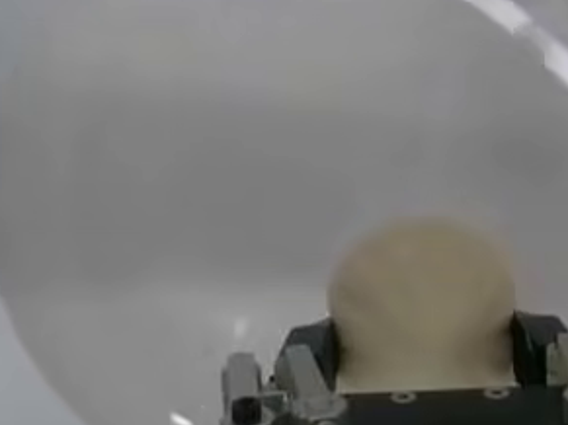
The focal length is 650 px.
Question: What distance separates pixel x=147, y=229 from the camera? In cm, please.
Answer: Its depth is about 34.2 cm.

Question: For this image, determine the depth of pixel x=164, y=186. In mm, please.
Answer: The camera is 342 mm from pixel x=164, y=186.

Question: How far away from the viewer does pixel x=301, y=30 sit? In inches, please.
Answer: Its depth is about 13.3 in.

